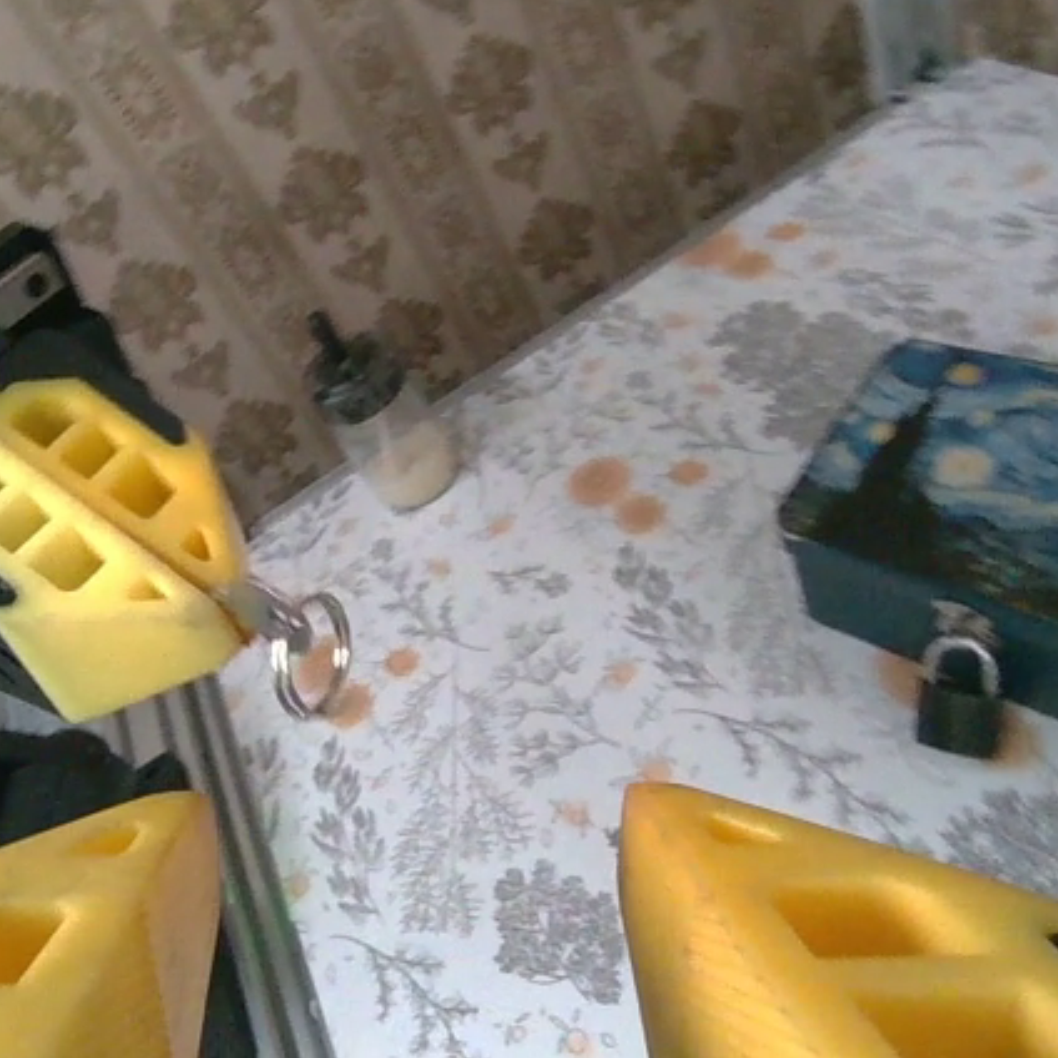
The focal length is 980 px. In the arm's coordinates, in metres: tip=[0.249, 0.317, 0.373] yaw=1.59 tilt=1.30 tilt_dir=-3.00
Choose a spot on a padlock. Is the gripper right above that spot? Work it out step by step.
Padlock: pixel (959, 699)
Going straight down, the gripper lands: below the image
Gap right in the image ≈ 0.106 m
Gap up in the image ≈ 0.183 m
Image right, in the arm's axes = (cos(yaw), sin(yaw)) = (cos(1.59), sin(1.59)) = (-0.019, 1.000)
Image up, in the arm's axes = (-sin(yaw), cos(yaw)) = (-1.000, -0.019)
Move = gap right × image right + gap up × image up = 0.106 × (-0.019, 1.000) + 0.183 × (-1.000, -0.019) = (-0.185, 0.103) m
Target = tip + move = (0.249, 0.317) + (-0.185, 0.103) = (0.064, 0.420) m
Distance to move = √((-0.185)² + 0.103²) = 0.212 m
Lined up (within 0.02 m)? 0.212 ≥ 0.02, so no
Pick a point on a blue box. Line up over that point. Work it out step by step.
Blue box: pixel (1036, 502)
Going straight down, the gripper lands: below the image
Gap right in the image ≈ 0.158 m
Gap up in the image ≈ 0.231 m
Image right, in the arm's axes = (cos(yaw), sin(yaw)) = (cos(1.59), sin(1.59)) = (-0.019, 1.000)
Image up, in the arm's axes = (-sin(yaw), cos(yaw)) = (-1.000, -0.019)
Move = gap right × image right + gap up × image up = 0.158 × (-0.019, 1.000) + 0.231 × (-1.000, -0.019) = (-0.234, 0.154) m
Target = tip + move = (0.249, 0.317) + (-0.234, 0.154) = (0.015, 0.471) m
Distance to move = √((-0.234)² + 0.154²) = 0.280 m
Lined up already (within 0.02 m)? 0.280 ≥ 0.02, so no
